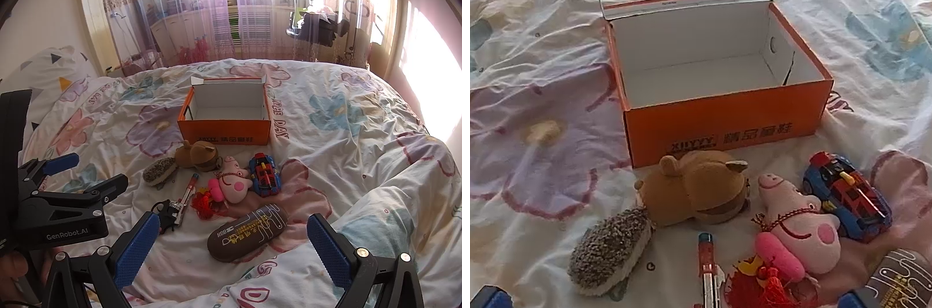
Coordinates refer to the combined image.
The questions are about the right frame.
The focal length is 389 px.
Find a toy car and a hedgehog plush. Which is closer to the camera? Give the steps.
Toy car: pixel (849, 196), depth ≈ 34.9 cm
Hedgehog plush: pixel (609, 256), depth ≈ 31.3 cm
Compare the depths: 31.3 < 34.9
Closer: hedgehog plush
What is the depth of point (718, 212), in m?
0.354
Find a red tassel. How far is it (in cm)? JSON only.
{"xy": [764, 300], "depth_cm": 30.0}
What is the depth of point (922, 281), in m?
0.281
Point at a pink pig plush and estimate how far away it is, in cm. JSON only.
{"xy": [795, 231], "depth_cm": 32.7}
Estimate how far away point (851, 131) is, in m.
0.417
